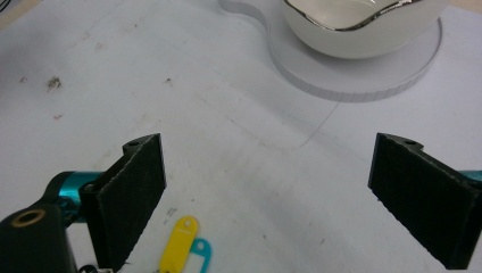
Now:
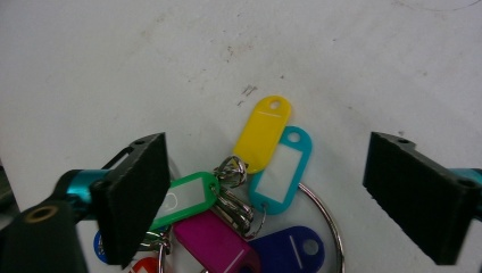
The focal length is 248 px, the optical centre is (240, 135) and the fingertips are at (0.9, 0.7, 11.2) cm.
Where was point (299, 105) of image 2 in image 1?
[203, 221]
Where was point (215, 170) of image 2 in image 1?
out of view
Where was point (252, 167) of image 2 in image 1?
out of view
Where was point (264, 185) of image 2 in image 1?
out of view
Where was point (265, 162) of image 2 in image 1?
[180, 268]
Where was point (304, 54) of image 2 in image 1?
[206, 182]
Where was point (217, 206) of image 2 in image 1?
out of view
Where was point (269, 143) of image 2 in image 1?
[183, 254]
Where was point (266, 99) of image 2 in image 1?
[182, 219]
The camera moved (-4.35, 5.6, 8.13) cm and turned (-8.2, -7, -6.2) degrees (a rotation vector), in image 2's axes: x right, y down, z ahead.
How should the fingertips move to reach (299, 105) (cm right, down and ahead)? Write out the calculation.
In image 1: (203, 221)
Lens distortion: small
Corrected for the turn = (203, 221) rotated by (8.2, 7, 6.2) degrees = (228, 179)
Parallax in y = 179 - 105 = 74 px
Pixels from centre = 179 - 135 = 44 px
Depth = (focal length · move down - pixels from centre · move ahead) / parallax = (248 · 5.6 - 44 · 8.13) / 74 = (1388.8 - 357.72) / 74 = 1031.08 / 74 = 13.9 cm
Right of the camera = (x - centre x) · depth / focal length = (299 - 240) · 13.9 / 248 = 3.3 cm
Down from the camera = (y - centre y) · depth / focal length = (105 - 135) · 13.9 / 248 = -1.7 cm
Offset = (right, down, depth) - fingertips = (3.3, -1.7, 13.9) - (0.9, 0.7, 11.2) = (2.4, -2.4, 2.7) cm
Between the fingers? no
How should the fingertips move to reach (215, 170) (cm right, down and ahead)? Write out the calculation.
In image 1: out of view, so can't triangulate
Depth by eye ≈ 12.7 cm
Right of the camera = (x - centre x) · depth / focal length = (215 - 240) · 12.7 / 248 = -1.3 cm
Down from the camera = (y - centre y) · depth / focal length = (170 - 135) · 12.7 / 248 = 1.8 cm
Offset = (right, down, depth) - fingertips = (-1.3, 1.8, 12.7) - (0.9, 0.7, 11.2) = (-2.2, 1.1, 1.5) cm
Between the fingers? maybe
